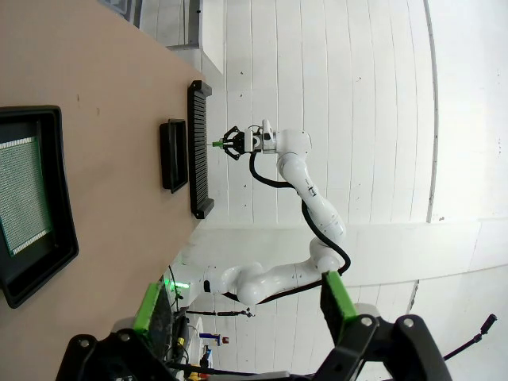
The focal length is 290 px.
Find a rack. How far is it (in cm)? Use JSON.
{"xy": [198, 158], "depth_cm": 97.7}
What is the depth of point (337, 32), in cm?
182.8
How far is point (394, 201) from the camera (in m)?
2.061
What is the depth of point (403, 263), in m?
2.173
